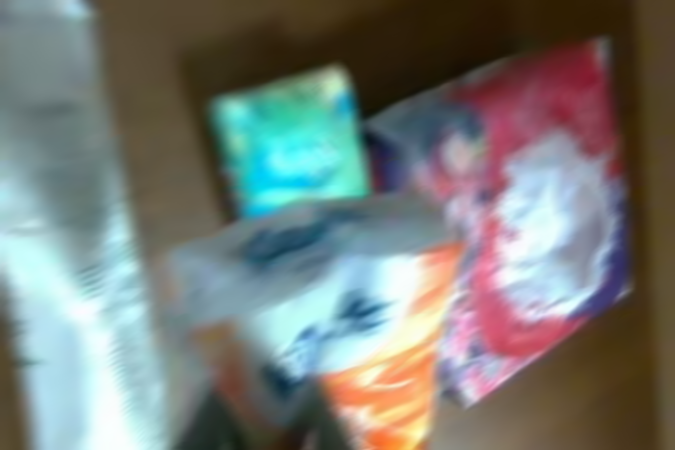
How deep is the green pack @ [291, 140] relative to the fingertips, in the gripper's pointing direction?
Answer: Approx. 0.119 meters.
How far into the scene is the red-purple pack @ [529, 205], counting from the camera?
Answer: Approx. 0.200 meters.
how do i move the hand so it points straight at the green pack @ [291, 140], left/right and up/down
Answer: Right: 0.010 meters; up: 0.016 meters.
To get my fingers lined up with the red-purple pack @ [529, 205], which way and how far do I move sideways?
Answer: Right: 0.103 meters.
